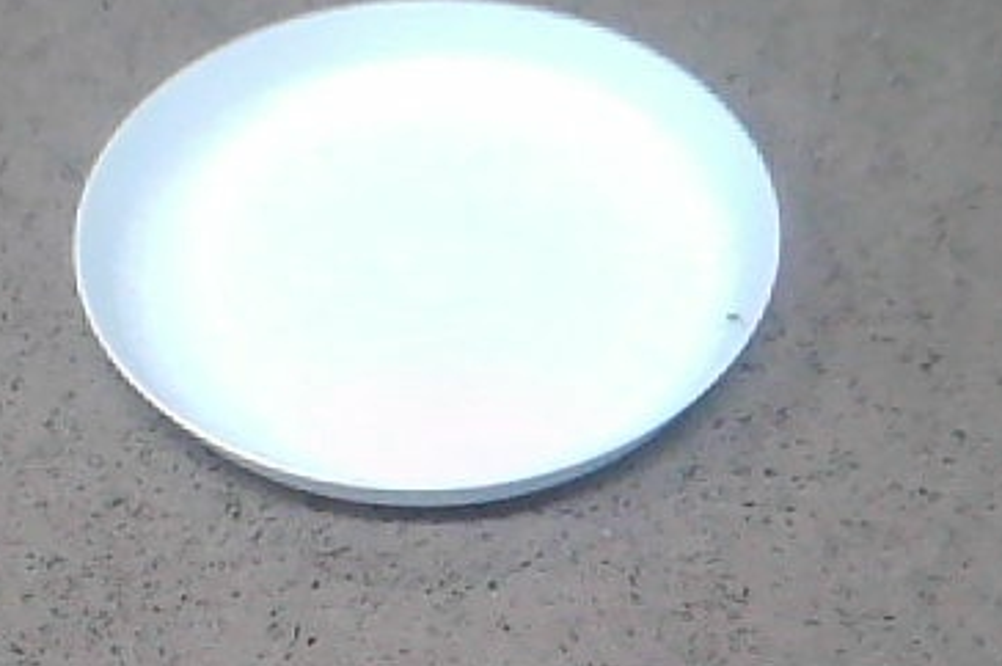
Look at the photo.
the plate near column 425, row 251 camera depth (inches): 14.8
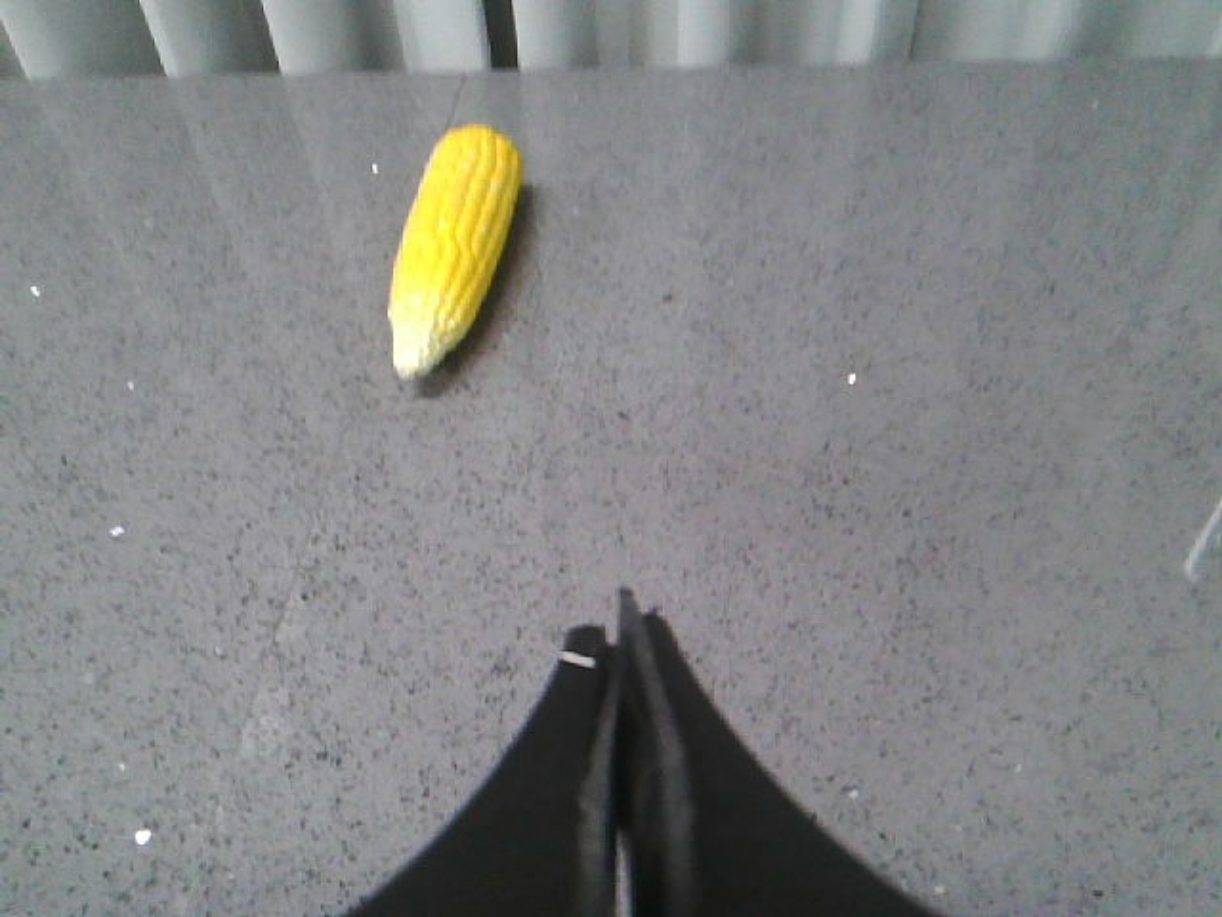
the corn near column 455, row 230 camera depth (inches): 17.8
